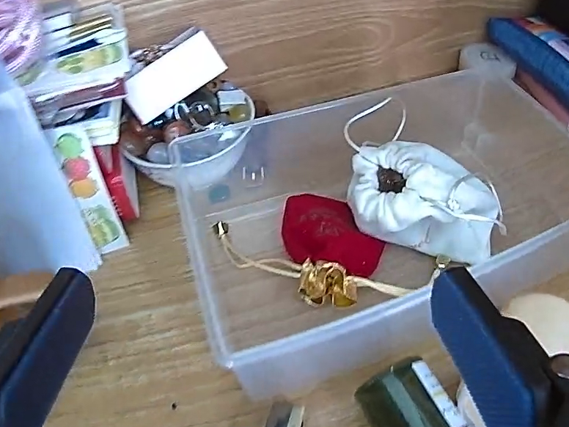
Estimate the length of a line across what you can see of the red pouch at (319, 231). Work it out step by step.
Actual span: about 7.0 cm
Edge pixels: (282, 223), (383, 246)
Apparent span = sqrt((383 - 282)^2 + (246 - 223)^2) = 104 px
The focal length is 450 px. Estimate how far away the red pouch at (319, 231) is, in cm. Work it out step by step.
Distance from the camera = focal length * actual span / apparent span = 450 * 7.0 / 104 = 30.3 cm
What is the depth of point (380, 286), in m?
0.256
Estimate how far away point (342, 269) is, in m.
0.258
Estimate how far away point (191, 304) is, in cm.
27.8
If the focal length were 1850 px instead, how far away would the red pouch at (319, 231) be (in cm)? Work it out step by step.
Distance from the camera = focal length * actual span / apparent span = 1850 * 7.0 / 104 = 124.5 cm
